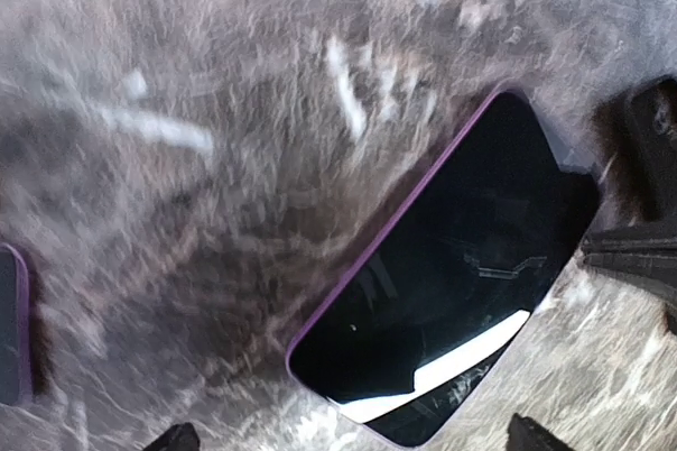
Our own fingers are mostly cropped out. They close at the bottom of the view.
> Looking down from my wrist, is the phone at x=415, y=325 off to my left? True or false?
False.
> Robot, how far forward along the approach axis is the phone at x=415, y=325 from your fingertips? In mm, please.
52 mm.
